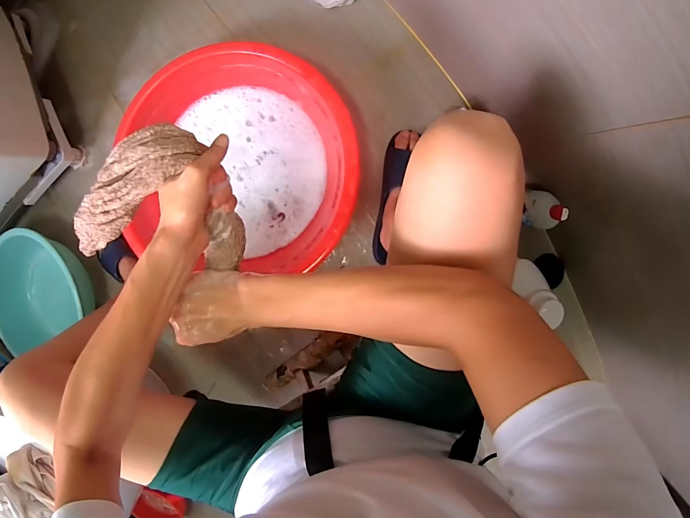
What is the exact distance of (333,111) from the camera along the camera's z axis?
61.6 cm

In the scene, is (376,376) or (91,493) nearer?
(91,493)

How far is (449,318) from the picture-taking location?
0.26m

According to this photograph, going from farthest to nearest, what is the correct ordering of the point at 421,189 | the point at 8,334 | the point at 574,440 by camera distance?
the point at 8,334
the point at 421,189
the point at 574,440

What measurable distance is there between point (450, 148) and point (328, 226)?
0.40 metres

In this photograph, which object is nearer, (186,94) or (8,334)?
(186,94)

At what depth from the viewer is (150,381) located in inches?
33.10

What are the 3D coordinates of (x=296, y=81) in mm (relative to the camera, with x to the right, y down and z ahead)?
(-81, -310, 629)

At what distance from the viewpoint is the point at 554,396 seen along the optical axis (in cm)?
18.7

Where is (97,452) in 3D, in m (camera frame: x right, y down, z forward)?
(-0.205, 0.168, 0.251)

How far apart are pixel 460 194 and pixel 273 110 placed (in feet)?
1.78

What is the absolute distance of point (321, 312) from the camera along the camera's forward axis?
1.066ft

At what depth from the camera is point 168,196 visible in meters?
0.33

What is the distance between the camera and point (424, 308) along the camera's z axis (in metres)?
0.28

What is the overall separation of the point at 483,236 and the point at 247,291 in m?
0.22

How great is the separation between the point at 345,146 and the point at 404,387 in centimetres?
39.8

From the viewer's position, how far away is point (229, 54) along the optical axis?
1.923 ft

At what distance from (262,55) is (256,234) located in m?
0.35

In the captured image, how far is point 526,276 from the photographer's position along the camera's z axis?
1.927 ft

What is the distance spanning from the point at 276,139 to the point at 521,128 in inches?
17.96

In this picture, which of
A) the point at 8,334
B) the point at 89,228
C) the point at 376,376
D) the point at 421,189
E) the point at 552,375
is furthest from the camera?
the point at 8,334

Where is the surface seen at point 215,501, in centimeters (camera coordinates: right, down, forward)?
(-17.5, 34.9, 45.3)

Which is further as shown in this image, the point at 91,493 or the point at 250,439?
the point at 250,439
